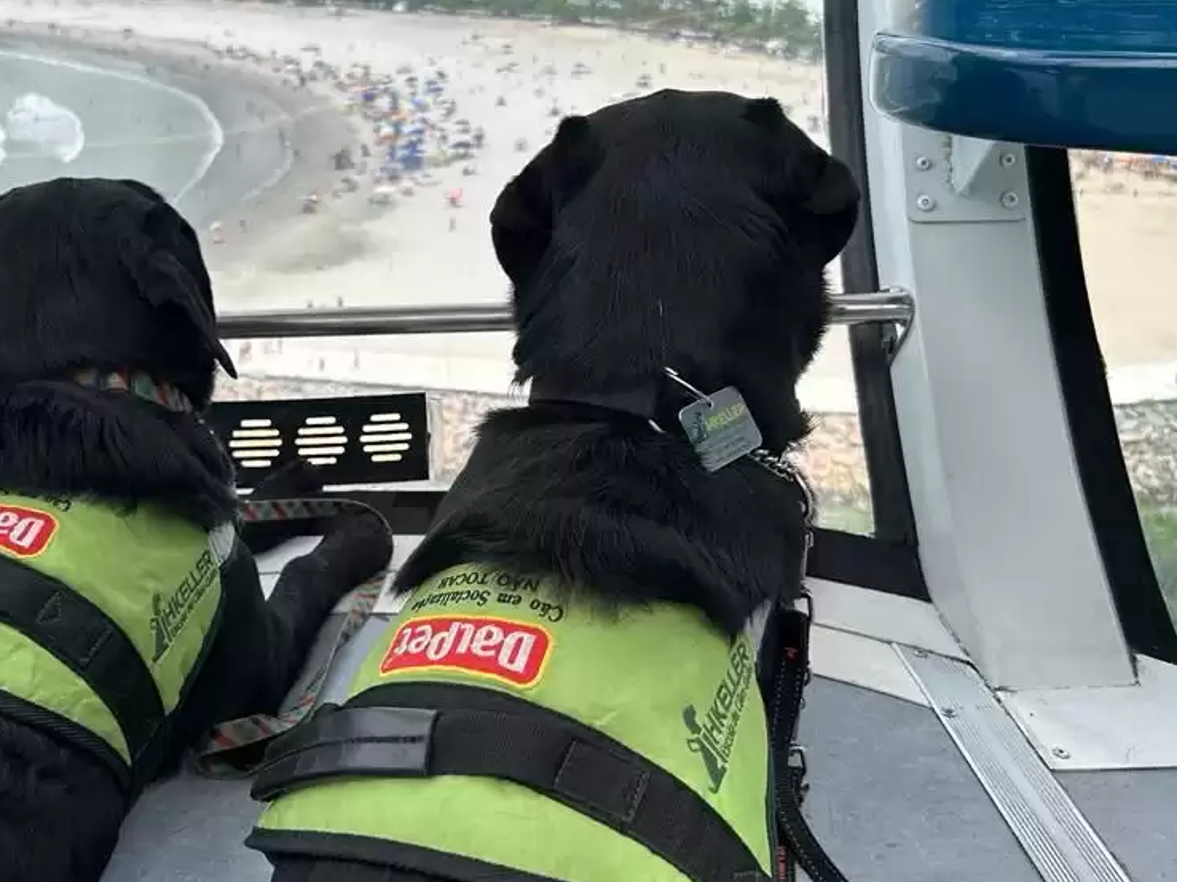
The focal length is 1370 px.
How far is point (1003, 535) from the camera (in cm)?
102.9
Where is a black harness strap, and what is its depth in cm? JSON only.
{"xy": [23, 616], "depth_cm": 76.5}
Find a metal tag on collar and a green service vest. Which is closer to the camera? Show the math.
Metal tag on collar: at (716, 425), depth ≈ 67.1 cm
Green service vest: at (574, 680), depth ≈ 60.7 cm
Comparison: 60.7 < 67.1
Answer: green service vest
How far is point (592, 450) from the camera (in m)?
0.68
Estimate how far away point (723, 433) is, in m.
0.67
